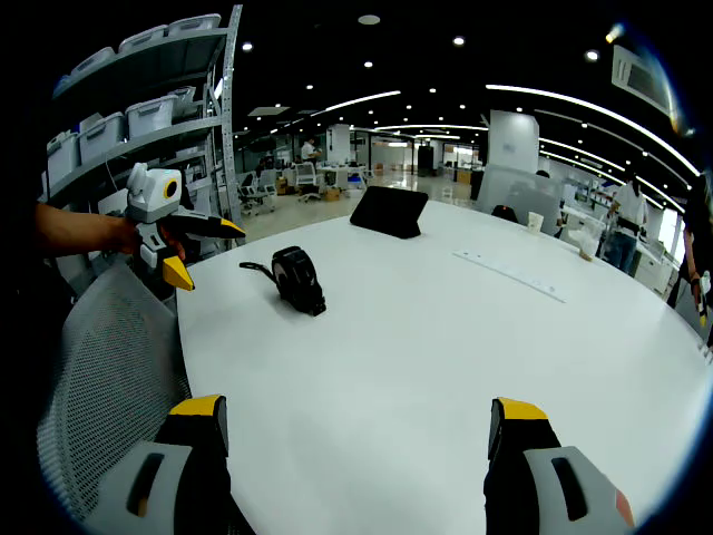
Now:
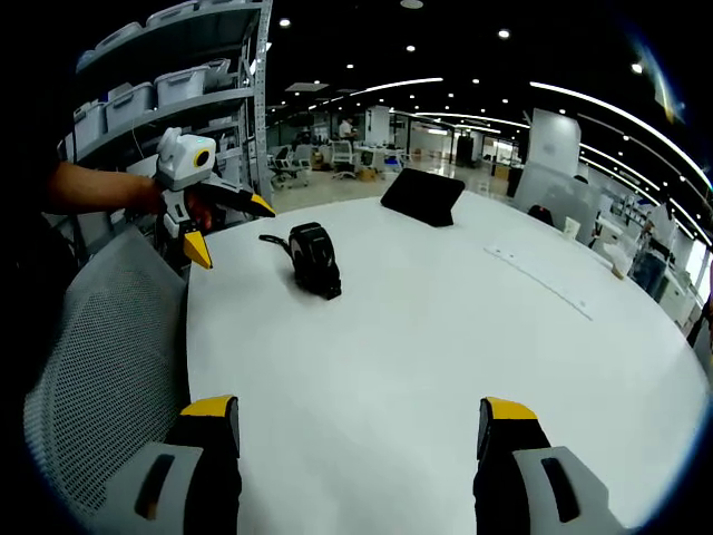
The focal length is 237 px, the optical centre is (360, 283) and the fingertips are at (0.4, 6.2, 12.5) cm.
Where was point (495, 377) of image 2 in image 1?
[482, 376]
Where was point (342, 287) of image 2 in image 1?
[326, 304]
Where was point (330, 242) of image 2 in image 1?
[311, 263]
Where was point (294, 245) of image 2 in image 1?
[278, 269]
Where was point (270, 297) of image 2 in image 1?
[257, 319]
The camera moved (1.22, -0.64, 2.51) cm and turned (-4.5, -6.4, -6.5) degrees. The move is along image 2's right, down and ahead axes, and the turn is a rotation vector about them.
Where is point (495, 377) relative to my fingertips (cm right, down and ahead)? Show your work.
In image 1: (482, 376)
Lens distortion: too large to triangulate
Depth by eye ≈ 21.2 cm
Right of the camera ≈ 14.5 cm
Down from the camera ≈ 10.1 cm
Offset = (right, down, depth) - fingertips = (14.5, 10.1, 21.2) - (0.4, 6.2, 12.5) = (14.1, 3.9, 8.7) cm
Is that point where the fingertips would close? no
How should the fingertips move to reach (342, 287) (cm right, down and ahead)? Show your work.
In image 1: (326, 304)
Lens distortion: too large to triangulate
Depth by eye ≈ 34.1 cm
Right of the camera = (x - centre x) * depth / focal length = (342 - 360) * 34.1 / 237 = -2.6 cm
Down from the camera = (y - centre y) * depth / focal length = (287 - 283) * 34.1 / 237 = 0.6 cm
Offset = (right, down, depth) - fingertips = (-2.6, 0.6, 34.1) - (0.4, 6.2, 12.5) = (-3.0, -5.6, 21.6) cm
Is that point where the fingertips would close? no
